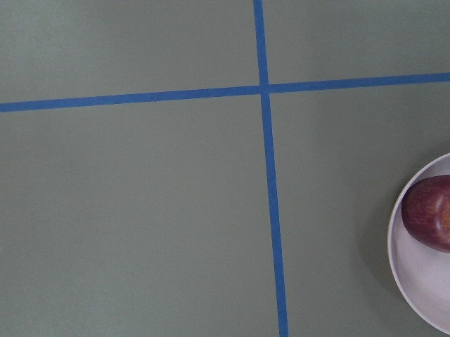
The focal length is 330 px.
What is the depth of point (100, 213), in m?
0.359
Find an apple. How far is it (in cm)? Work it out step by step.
Location: (425, 203)
Endpoints: (425, 178), (425, 244)
Apparent size = 244 - 178 = 66 px
Actual size ≈ 6.6 cm
Depth = focal length * actual size / apparent size = 330 * 6.6 / 66 = 33.0 cm
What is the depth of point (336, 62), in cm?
36.5
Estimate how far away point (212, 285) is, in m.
0.357
